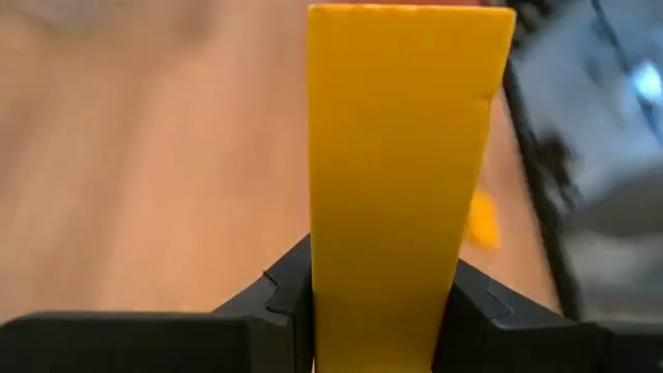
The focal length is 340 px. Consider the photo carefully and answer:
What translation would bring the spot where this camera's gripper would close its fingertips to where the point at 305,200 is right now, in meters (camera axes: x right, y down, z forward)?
(-0.044, -0.007, 0.274)

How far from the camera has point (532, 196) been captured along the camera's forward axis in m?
0.46

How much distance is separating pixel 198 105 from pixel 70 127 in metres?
0.13

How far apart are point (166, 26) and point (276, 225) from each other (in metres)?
0.32

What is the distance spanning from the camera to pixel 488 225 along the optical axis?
420mm

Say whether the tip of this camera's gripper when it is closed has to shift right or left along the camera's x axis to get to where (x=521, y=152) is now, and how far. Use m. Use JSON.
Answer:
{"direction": "right", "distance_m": 0.263}

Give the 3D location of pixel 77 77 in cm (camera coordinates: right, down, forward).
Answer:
(-30.1, -13.1, 38.6)

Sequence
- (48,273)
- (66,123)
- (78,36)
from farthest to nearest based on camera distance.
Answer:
1. (78,36)
2. (66,123)
3. (48,273)

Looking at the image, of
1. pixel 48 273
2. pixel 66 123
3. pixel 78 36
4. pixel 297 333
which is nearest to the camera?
pixel 297 333

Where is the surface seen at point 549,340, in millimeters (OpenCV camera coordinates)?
(27, 19, 42)

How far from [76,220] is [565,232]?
575mm

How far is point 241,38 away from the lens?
1.522 ft

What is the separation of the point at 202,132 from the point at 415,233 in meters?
0.38

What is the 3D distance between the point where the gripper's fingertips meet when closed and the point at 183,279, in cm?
26.8

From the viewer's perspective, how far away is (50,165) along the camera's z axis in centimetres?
33.6

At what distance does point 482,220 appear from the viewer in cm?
42.0

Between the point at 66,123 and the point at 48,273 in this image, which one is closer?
the point at 48,273

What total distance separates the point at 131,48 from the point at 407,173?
0.48 m

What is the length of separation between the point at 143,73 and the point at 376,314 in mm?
448

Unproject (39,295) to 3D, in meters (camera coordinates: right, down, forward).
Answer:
(-0.254, 0.092, 0.286)

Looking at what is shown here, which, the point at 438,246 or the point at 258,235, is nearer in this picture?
the point at 438,246

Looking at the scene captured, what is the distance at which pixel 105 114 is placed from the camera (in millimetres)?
375

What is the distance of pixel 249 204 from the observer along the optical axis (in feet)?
1.20

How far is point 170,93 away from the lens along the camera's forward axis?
0.41 meters

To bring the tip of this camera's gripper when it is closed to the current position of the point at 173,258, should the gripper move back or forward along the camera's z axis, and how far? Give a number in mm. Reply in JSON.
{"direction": "forward", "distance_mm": 215}

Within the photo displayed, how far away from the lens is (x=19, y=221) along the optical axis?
0.31 m

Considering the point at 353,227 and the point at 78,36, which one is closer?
the point at 353,227
